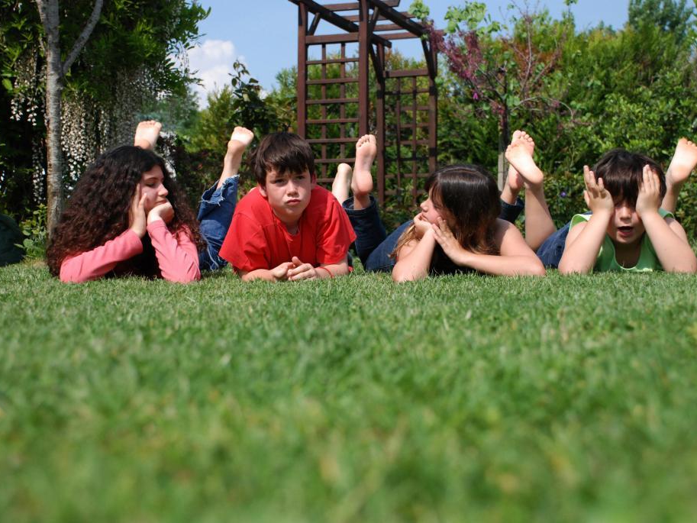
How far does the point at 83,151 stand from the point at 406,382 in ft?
28.0

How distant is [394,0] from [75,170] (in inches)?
194

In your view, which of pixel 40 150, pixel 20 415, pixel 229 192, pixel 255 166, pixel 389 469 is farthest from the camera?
pixel 40 150

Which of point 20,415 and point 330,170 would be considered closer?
point 20,415

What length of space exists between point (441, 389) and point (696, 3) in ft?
31.7

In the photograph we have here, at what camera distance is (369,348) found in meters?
2.09

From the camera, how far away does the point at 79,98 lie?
914 cm

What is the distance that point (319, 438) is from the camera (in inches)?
53.6

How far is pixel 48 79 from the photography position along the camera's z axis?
7.52m

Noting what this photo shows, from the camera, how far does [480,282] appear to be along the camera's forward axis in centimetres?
404

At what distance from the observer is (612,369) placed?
1779 millimetres

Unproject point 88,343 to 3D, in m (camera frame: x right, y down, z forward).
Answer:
(-0.78, 0.25, 2.19)

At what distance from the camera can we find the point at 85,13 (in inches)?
348

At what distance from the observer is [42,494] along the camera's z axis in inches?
43.4

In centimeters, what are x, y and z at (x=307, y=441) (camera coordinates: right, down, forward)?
(-8, 33, 134)

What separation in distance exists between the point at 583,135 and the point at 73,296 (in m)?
8.90

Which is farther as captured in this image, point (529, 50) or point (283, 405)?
point (529, 50)

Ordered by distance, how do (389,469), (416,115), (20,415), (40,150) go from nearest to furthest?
(389,469)
(20,415)
(40,150)
(416,115)

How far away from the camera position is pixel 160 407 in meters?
1.53

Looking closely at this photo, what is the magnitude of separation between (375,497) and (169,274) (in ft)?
12.6

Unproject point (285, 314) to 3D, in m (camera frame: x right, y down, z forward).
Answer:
(-0.24, 0.21, 2.82)

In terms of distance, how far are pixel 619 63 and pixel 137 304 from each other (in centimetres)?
1215
